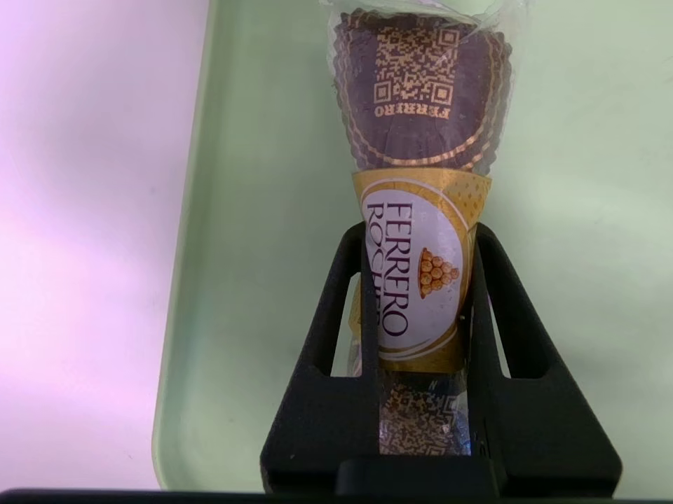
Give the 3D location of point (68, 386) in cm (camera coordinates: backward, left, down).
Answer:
(-18.6, 10.5, 5.3)

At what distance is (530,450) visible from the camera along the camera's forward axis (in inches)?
2.50

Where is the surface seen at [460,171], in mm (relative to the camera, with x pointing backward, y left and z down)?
(-90, -25, -16)

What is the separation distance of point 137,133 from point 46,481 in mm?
146

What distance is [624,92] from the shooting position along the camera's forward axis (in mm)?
134

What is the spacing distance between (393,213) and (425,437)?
0.050 meters

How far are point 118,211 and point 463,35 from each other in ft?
0.454

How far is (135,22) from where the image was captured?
0.542ft

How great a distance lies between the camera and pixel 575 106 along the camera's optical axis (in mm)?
137

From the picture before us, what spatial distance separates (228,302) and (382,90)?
0.335 ft

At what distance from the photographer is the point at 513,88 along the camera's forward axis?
0.140 m

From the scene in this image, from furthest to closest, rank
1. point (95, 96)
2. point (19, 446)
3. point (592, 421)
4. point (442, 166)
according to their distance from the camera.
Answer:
point (19, 446)
point (95, 96)
point (442, 166)
point (592, 421)

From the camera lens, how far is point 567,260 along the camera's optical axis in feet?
0.466

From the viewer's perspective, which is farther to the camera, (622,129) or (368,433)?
(622,129)

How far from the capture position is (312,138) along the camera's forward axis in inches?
6.08

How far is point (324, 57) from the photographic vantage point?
0.495 feet

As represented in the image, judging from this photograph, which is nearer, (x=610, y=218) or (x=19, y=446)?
(x=610, y=218)

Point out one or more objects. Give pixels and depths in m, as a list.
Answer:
- food (423, 139): 0.089 m
